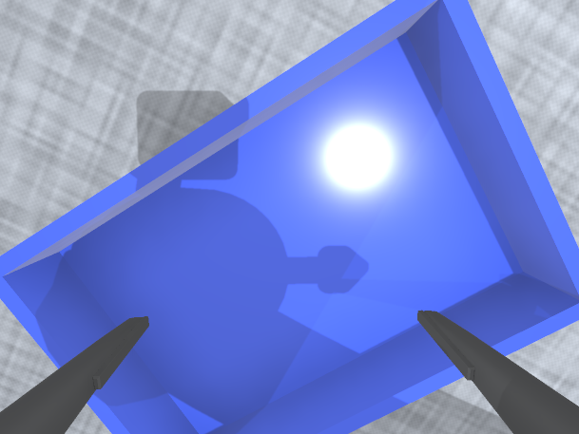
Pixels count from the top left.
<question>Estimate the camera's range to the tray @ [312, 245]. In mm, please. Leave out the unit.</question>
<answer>177</answer>
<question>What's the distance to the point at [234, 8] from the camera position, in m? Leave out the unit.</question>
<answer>0.157</answer>
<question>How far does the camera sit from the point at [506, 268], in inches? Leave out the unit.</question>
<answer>7.1</answer>
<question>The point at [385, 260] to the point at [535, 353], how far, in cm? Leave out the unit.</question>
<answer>10.8</answer>
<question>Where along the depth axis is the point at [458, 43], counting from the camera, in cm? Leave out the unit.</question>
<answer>12.6</answer>
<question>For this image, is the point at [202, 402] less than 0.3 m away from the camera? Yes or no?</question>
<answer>yes</answer>
